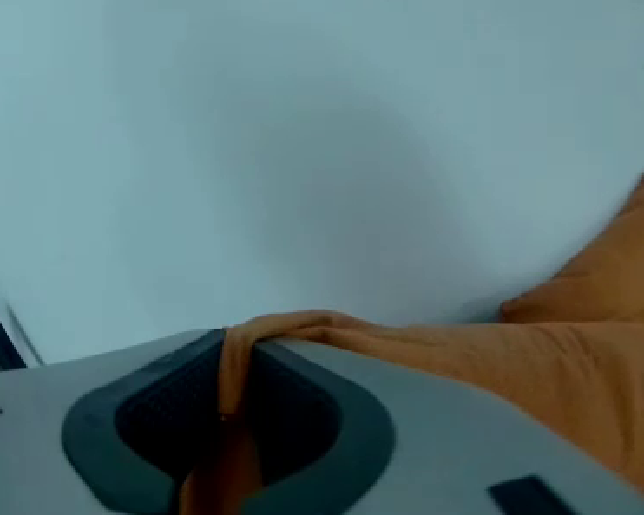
So how far away from us is the spot at pixel (360, 191) in this picture? Spell it out. Answer: Thirty-four centimetres.
So how far away from us is the spot at pixel (283, 120) in this picture? Spell it out. Answer: Thirty centimetres.
So how far away from us is the spot at pixel (63, 182) in this picture? Spell it out. Answer: Thirty-two centimetres.
So how far away from us is the spot at pixel (278, 236) in this picture? Spell it out. Answer: Thirty-six centimetres.
So how far away from us is the spot at pixel (344, 255) in this picture? Spell it out. Answer: Thirty-seven centimetres.
So how far away from us is the spot at pixel (198, 66) in this picture? Spell it out. Answer: Twenty-seven centimetres.
